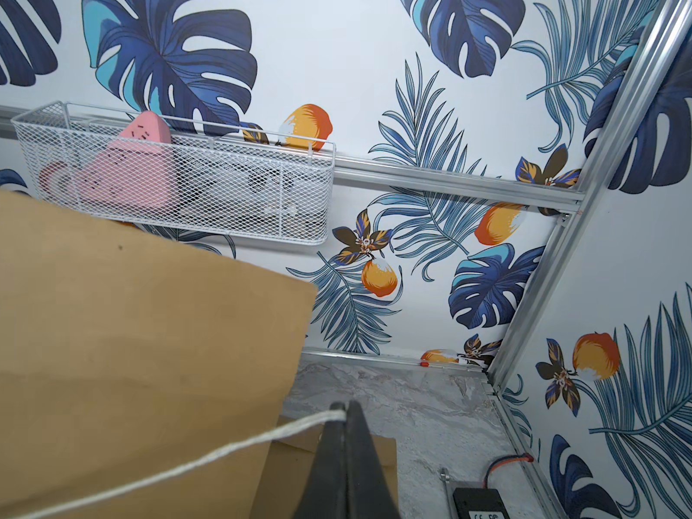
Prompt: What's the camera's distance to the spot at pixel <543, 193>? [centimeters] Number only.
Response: 49

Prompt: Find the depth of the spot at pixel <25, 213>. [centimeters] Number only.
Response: 9

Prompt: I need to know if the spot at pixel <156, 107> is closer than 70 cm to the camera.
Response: yep

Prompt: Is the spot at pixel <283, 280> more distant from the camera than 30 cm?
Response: nope

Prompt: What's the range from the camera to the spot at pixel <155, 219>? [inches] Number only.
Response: 16

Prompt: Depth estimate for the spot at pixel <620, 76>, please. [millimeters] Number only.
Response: 426

